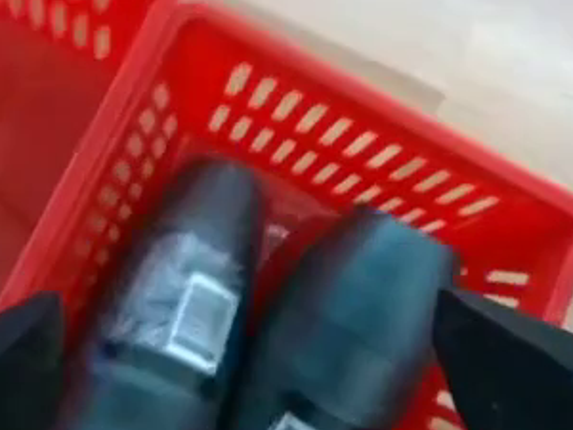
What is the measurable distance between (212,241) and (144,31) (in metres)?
0.059

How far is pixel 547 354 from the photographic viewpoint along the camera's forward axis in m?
0.083

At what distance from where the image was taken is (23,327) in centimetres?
8.4

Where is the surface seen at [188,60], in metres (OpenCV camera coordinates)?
(-0.025, -0.038, 0.153)

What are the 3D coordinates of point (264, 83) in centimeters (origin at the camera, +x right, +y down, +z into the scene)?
(-0.6, -3.3, 15.6)

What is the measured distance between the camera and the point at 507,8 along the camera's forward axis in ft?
0.741

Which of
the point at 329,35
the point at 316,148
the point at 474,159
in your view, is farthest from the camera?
the point at 329,35

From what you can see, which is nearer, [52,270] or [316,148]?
[52,270]

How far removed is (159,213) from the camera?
0.170 m

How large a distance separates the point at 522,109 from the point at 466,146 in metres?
0.080

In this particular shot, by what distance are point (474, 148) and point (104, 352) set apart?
102 mm

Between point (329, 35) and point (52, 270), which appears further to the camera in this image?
point (329, 35)

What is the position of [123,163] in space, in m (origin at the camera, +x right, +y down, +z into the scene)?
(-0.039, -0.012, 0.145)

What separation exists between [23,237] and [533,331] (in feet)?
0.472

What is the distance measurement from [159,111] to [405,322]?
8.1 cm

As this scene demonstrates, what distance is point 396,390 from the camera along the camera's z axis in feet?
0.528

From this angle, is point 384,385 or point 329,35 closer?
point 384,385

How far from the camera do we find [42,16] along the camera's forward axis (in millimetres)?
175

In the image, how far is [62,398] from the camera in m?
0.148

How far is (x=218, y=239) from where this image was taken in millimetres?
168

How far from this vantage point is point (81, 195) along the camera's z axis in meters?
0.130

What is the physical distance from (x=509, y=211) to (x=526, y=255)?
0.013 metres

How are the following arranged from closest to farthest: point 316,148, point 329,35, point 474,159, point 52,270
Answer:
point 52,270 < point 474,159 < point 316,148 < point 329,35
